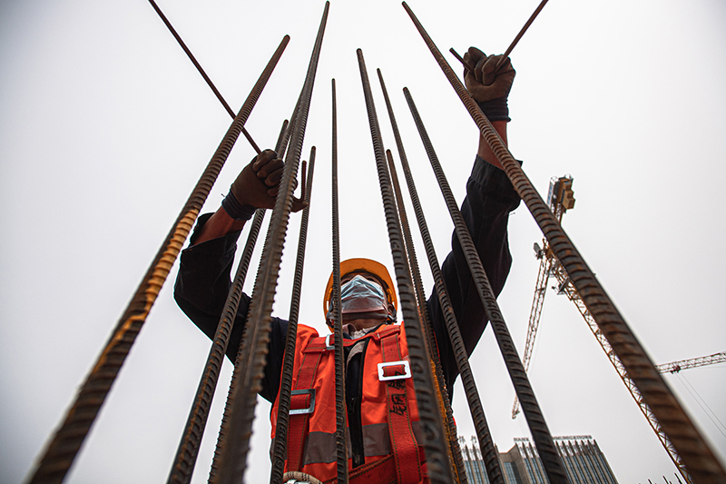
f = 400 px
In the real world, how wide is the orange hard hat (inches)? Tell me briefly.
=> My estimate is 9.1 inches.
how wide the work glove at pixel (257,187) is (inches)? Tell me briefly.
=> Around 4.7 inches, I'd say.
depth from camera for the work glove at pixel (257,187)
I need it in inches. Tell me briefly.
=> It's 28.7 inches away.
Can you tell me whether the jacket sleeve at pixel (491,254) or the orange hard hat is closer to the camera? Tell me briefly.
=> That's the jacket sleeve.
